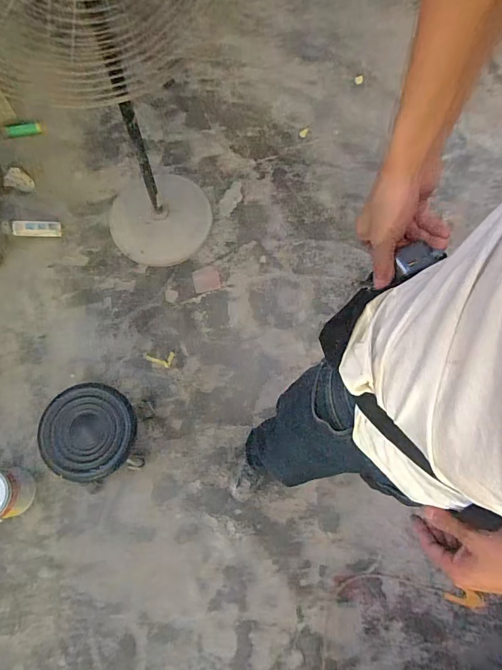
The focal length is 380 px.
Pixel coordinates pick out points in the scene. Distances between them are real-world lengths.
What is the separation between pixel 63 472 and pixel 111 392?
0.27 m

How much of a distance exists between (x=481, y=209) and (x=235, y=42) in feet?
4.29

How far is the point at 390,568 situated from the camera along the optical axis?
3.979 feet

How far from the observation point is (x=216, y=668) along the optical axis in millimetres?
1095

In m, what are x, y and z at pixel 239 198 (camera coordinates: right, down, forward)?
(-0.057, -0.547, 1.594)

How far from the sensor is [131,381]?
4.414 feet

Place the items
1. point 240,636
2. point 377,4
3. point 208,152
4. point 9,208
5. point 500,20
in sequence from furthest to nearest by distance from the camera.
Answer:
1. point 377,4
2. point 208,152
3. point 9,208
4. point 240,636
5. point 500,20

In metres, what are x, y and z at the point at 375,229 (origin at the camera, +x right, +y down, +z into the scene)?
(0.131, -0.112, 0.427)

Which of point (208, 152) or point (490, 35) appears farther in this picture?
point (208, 152)

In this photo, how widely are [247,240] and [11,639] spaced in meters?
1.54

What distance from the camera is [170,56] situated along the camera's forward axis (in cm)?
176.9

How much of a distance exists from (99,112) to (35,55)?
303mm

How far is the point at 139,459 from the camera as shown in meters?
1.23

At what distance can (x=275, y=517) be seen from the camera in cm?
124.8

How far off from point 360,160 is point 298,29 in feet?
2.46

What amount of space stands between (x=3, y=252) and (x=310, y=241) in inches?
46.92

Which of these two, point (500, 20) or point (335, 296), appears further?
point (335, 296)

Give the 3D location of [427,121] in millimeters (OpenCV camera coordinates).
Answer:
(159, -192, 370)

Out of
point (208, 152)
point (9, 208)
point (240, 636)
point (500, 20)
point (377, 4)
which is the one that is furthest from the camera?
point (377, 4)

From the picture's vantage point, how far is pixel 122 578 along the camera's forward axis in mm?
1153

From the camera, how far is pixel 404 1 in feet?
6.38

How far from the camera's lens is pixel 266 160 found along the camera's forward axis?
165.5 cm

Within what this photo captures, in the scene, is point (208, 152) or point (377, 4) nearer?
point (208, 152)
